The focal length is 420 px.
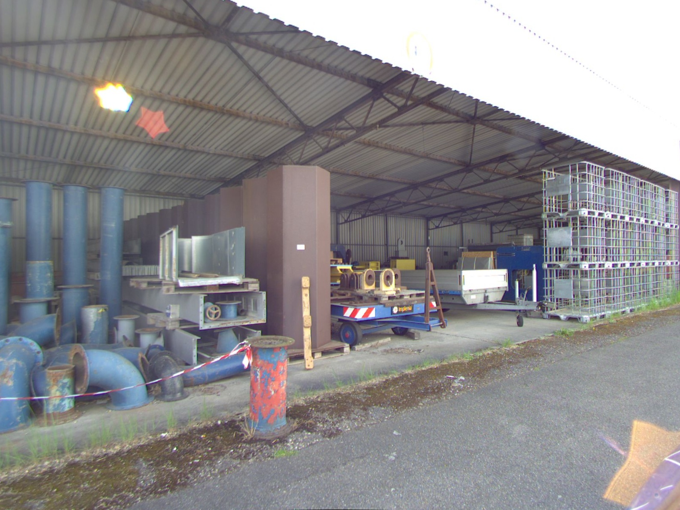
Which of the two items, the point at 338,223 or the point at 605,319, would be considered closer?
the point at 605,319

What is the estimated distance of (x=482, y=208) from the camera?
24.4m

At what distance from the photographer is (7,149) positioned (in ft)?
38.9

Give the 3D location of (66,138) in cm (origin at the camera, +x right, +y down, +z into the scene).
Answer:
(-744, -306, 1144)

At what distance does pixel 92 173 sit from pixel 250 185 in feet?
34.5

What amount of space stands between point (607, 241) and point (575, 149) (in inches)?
288

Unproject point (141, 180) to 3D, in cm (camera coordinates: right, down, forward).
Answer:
(-743, -267, 1571)

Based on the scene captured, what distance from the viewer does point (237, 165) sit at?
14871 mm

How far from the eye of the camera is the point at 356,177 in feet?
57.2

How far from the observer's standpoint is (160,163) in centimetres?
1399

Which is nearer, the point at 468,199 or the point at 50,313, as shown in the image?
the point at 50,313

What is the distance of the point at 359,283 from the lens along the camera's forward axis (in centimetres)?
759

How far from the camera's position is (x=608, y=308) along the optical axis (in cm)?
1034

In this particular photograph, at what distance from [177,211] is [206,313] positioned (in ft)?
18.4

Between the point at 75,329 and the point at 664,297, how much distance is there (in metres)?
14.5

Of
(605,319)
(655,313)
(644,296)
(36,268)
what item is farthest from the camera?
(644,296)

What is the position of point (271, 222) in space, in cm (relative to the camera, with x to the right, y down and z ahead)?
(-101, -47, 621)

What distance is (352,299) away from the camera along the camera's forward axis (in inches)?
277

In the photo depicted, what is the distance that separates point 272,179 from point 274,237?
807 millimetres

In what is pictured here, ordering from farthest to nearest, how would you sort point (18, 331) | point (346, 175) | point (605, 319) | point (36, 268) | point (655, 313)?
1. point (346, 175)
2. point (655, 313)
3. point (605, 319)
4. point (36, 268)
5. point (18, 331)

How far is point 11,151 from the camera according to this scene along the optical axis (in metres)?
12.1

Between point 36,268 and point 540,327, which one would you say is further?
point 540,327

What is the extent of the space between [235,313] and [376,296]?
2.58m
